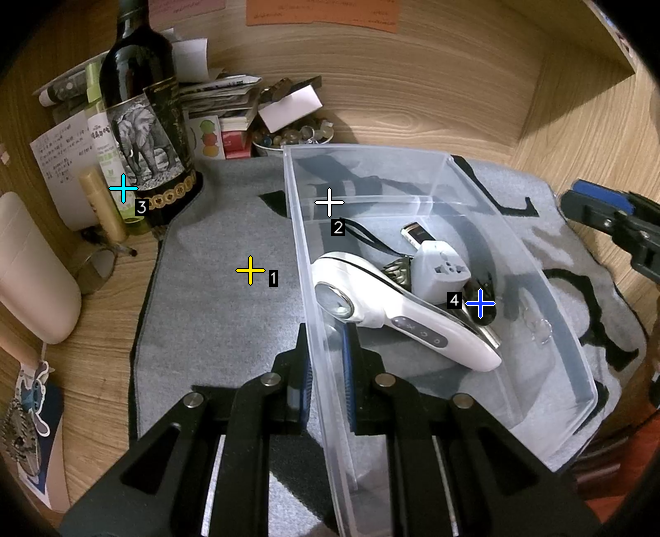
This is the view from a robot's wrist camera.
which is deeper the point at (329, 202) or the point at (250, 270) the point at (329, 202)
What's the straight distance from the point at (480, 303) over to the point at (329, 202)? 6.4 in
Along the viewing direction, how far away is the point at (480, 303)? 6.3 in
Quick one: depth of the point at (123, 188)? 7.6 in
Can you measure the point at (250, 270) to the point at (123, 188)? 7.0 in
